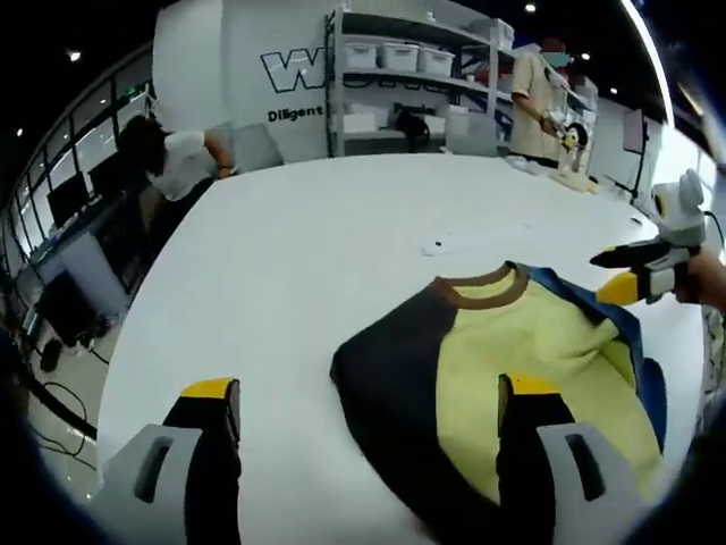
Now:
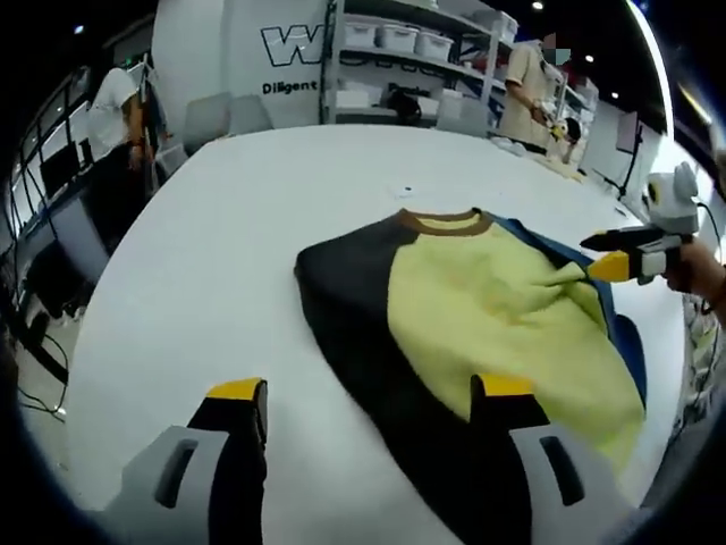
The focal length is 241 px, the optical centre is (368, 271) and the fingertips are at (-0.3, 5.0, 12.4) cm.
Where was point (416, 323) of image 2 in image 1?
[465, 427]
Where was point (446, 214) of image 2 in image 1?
[480, 274]
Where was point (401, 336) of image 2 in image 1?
[451, 447]
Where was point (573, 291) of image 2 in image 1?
[607, 349]
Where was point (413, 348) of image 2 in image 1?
[464, 457]
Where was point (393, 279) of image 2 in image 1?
[438, 377]
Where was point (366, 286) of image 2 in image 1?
[411, 388]
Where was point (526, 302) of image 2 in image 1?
[566, 376]
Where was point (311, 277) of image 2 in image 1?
[352, 386]
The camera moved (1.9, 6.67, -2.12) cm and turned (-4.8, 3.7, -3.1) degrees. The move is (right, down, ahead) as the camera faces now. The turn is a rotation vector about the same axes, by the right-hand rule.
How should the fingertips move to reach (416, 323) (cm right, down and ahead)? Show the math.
Match in image 1: (465, 427)
Lens distortion: too large to triangulate
Depth ≈ 17.2 cm
Right of the camera ≈ 3.6 cm
Down from the camera ≈ 3.8 cm
From the fingertips = (right, down, depth) − fingertips = (3.6, 3.8, 17.2) − (-0.3, 5.0, 12.4) = (3.9, -1.2, 4.8) cm
Would the fingertips close on that exact spot? no
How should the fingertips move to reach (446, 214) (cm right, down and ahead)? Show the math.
Match in image 1: (480, 274)
Lens distortion: too large to triangulate
Depth ≈ 31.5 cm
Right of the camera ≈ 10.8 cm
Down from the camera ≈ -8.0 cm
From the fingertips = (right, down, depth) − fingertips = (10.8, -8.0, 31.5) − (-0.3, 5.0, 12.4) = (11.1, -13.0, 19.1) cm
Would the fingertips close on that exact spot? no
